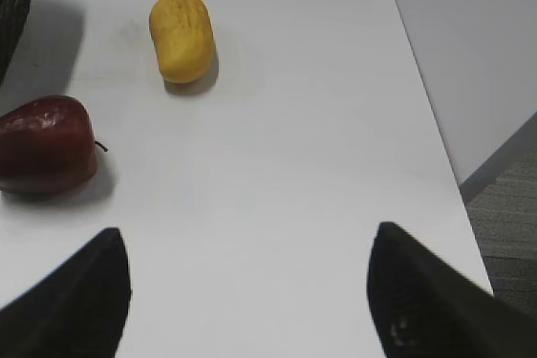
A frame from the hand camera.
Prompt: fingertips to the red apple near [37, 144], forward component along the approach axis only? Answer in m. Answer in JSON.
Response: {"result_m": 0.229}

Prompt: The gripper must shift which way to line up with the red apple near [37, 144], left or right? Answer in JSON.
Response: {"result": "left"}

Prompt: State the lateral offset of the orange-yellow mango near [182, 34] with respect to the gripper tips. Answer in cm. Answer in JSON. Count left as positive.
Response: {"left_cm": 6.4}

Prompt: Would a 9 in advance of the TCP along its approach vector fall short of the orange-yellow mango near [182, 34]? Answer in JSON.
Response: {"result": true}

